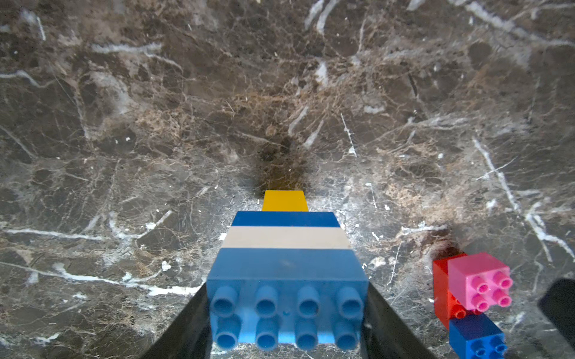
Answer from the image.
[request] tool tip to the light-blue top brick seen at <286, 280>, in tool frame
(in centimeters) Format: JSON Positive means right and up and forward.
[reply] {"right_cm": 0.0, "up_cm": 2.1, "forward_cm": -1.0}
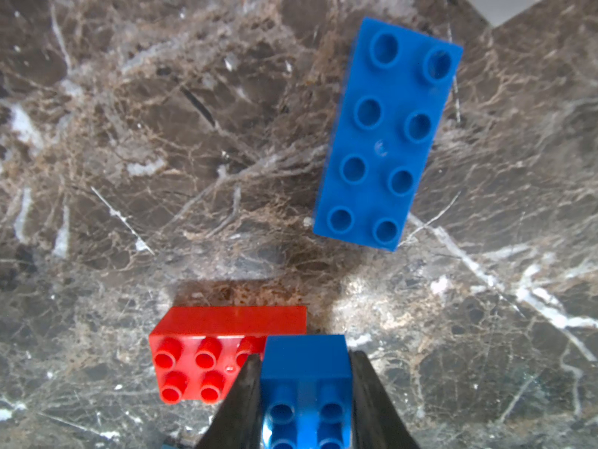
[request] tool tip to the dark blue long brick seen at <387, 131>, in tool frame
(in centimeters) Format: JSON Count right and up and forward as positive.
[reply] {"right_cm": 2.5, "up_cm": 7.6, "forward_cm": 2.2}
